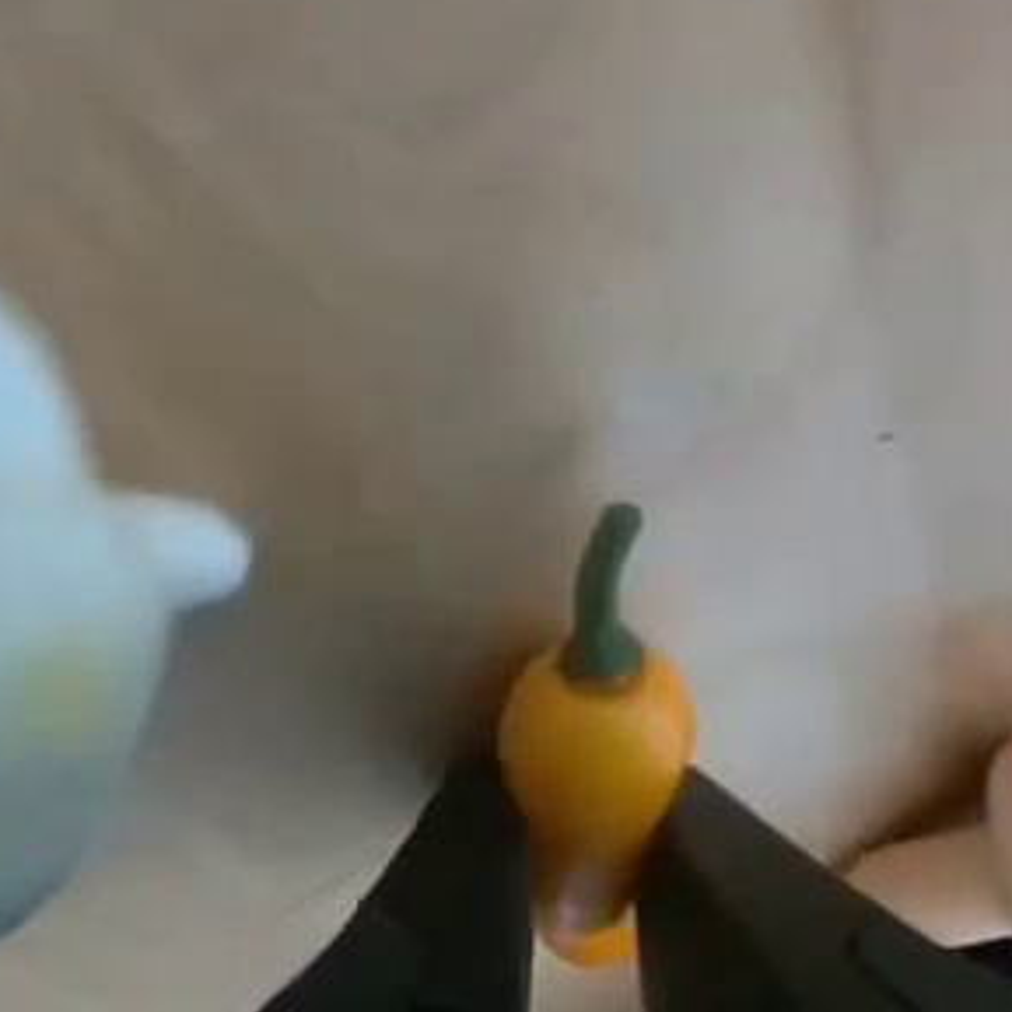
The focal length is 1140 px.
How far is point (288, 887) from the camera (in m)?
0.112
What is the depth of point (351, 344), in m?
0.074
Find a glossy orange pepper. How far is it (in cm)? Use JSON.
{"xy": [593, 730], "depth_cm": 9.2}
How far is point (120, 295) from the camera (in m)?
0.068
